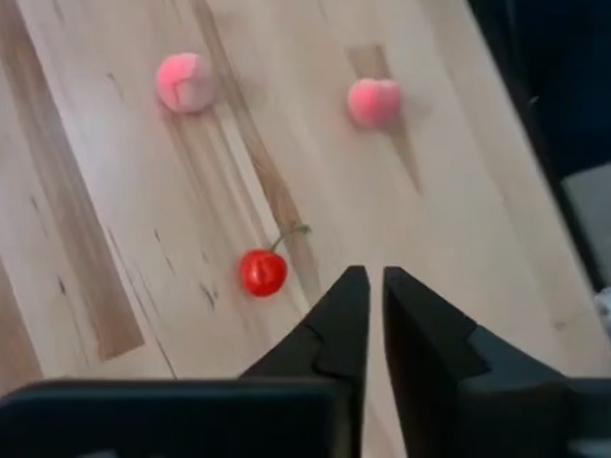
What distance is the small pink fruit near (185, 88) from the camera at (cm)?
23.7 cm
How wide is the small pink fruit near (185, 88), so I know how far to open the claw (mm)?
29 mm
